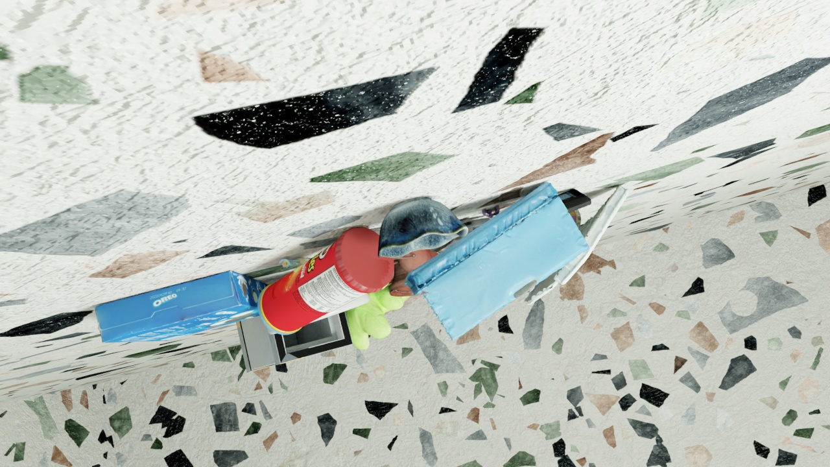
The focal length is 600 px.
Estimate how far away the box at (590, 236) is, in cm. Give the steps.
Edges: (623, 186), (531, 303)
True span across the view ≈ 25.5 cm
Span in the image = sqrt((623 - 531)^2 + (303 - 186)^2) = 149 px
Distance = focal length * true span / span in the image = 600 * 25.5 / 149 = 102.7 cm
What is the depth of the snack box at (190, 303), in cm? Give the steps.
Edges: (99, 329), (265, 285)
True span across the view ≈ 26.8 cm
Span in the image = sqrt((265 - 99)^2 + (329 - 285)^2) = 172 px
Distance = focal length * true span / span in the image = 600 * 26.8 / 172 = 93.5 cm
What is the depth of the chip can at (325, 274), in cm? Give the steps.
Edges: (261, 317), (378, 242)
True span across the view ≈ 19.0 cm
Span in the image = sqrt((378 - 261)^2 + (317 - 242)^2) = 139 px
Distance = focal length * true span / span in the image = 600 * 19.0 / 139 = 82.0 cm
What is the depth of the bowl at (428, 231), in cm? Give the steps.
Edges: (378, 250), (467, 228)
True span across the view ≈ 10.8 cm
Span in the image = sqrt((467 - 378)^2 + (250 - 228)^2) = 92 px
Distance = focal length * true span / span in the image = 600 * 10.8 / 92 = 70.4 cm
